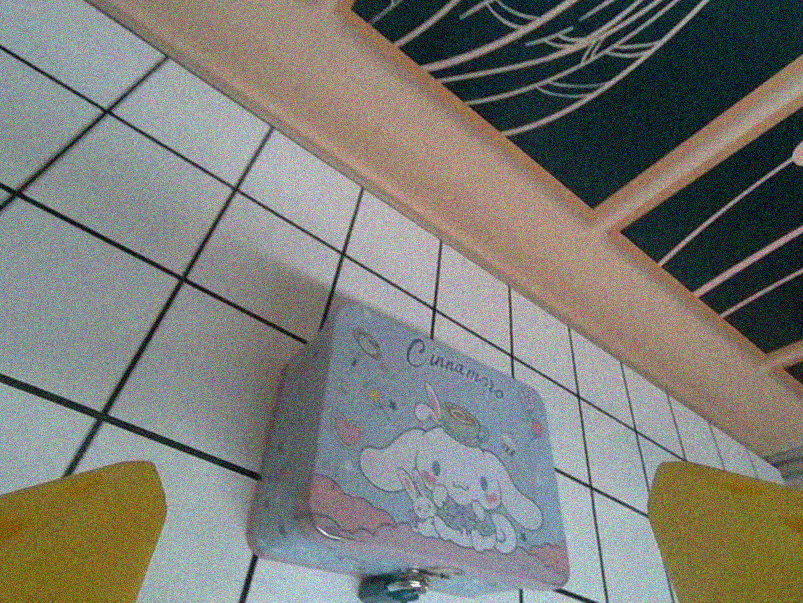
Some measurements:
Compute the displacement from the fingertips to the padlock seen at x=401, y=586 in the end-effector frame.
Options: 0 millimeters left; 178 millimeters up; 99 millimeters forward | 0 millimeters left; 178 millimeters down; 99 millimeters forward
0 millimeters left; 178 millimeters down; 99 millimeters forward
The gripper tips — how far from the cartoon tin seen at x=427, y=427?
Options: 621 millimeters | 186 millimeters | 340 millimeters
186 millimeters
